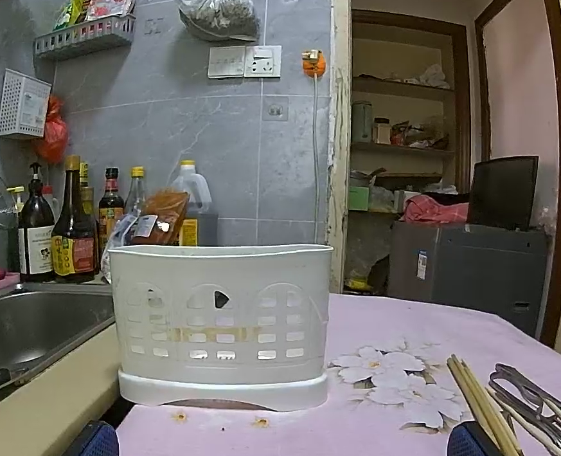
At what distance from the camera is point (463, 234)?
1.240 meters

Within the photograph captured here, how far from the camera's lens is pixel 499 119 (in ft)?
5.664

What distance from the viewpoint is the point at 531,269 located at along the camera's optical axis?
1.248 metres

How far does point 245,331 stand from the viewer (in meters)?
0.291

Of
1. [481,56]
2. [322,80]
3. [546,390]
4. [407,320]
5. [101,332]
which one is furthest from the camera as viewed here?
[481,56]

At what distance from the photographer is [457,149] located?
206.2 centimetres

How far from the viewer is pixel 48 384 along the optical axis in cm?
29.6

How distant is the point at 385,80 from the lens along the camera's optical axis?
2115 millimetres

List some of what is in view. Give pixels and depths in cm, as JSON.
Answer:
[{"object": "white slotted utensil holder", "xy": [221, 323], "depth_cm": 29.0}, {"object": "steel sink", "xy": [20, 323], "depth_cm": 64.9}]

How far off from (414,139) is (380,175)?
12.43 inches

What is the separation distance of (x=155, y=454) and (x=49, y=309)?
589 millimetres

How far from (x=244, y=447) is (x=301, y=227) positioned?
702 millimetres

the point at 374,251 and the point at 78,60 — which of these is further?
the point at 374,251

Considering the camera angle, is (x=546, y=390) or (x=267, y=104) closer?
(x=546, y=390)

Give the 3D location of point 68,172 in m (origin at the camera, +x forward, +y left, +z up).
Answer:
(0.747, 0.442, 0.136)

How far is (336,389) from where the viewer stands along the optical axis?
13.11 inches

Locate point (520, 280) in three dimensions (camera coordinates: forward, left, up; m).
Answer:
(1.249, -0.877, -0.151)

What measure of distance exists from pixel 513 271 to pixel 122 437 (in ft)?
4.568
